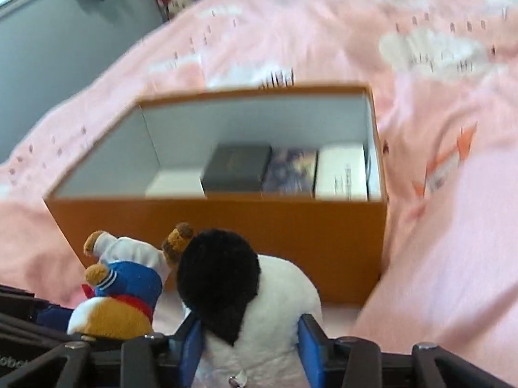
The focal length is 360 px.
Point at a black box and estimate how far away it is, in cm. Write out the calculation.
Position in the image: (237, 168)
Edge pixels: (204, 169), (268, 166)
Size in pixels = √((268 − 204)² + (169 − 166)²) = 64 px
Actual size ≈ 7.8 cm
Depth = focal length × actual size ÷ size in pixels = 360 × 7.8 ÷ 64 = 43.9 cm
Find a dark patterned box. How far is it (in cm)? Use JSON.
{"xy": [292, 168], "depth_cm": 42.0}
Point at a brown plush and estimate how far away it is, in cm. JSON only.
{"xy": [123, 292], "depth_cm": 21.3}
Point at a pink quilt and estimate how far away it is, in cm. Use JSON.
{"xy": [500, 225], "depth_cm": 17.8}
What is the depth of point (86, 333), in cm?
17.9
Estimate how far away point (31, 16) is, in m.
1.200
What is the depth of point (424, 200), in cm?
32.1
